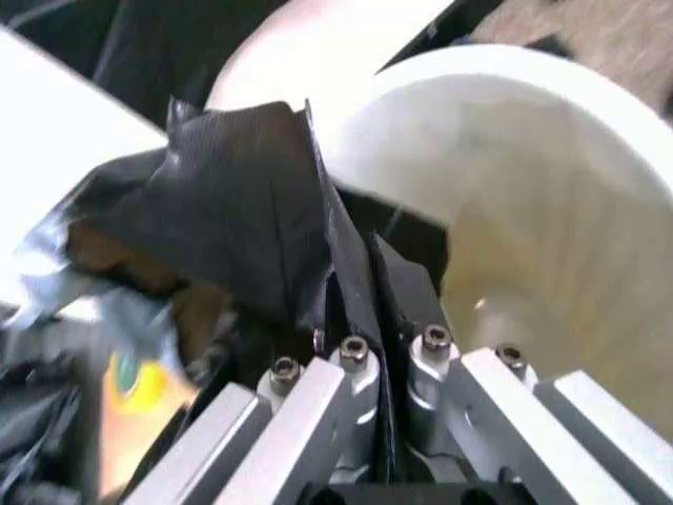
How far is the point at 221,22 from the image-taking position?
1.202 ft

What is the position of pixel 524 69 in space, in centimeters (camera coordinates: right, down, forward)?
(10.7, -7.8, 18.9)

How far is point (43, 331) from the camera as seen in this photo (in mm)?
1048

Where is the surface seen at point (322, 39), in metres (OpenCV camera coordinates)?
(-0.015, -0.210, 0.438)

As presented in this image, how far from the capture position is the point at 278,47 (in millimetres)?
429

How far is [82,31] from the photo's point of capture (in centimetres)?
31.3

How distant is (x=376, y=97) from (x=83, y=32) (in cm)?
28.7

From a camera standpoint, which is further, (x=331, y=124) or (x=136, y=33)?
(x=136, y=33)

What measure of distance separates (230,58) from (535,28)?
1.309ft

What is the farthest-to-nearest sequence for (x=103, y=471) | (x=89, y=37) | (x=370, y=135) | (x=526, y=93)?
(x=103, y=471)
(x=89, y=37)
(x=370, y=135)
(x=526, y=93)

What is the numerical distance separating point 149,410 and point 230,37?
1.634 feet

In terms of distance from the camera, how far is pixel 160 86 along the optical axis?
1.235 ft

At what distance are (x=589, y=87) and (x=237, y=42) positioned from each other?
35.2cm

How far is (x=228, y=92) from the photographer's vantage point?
1.479 ft

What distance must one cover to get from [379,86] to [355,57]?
26.7cm

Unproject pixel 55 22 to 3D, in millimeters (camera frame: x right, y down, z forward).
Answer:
(-249, -156, 300)

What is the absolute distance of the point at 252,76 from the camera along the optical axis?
0.45 metres

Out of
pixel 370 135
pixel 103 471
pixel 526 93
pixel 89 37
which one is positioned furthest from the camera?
pixel 103 471

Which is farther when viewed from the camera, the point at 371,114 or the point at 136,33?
the point at 136,33

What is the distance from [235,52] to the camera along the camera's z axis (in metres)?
0.42

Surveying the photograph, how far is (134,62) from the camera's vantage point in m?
0.35

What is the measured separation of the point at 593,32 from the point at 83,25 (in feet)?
1.84
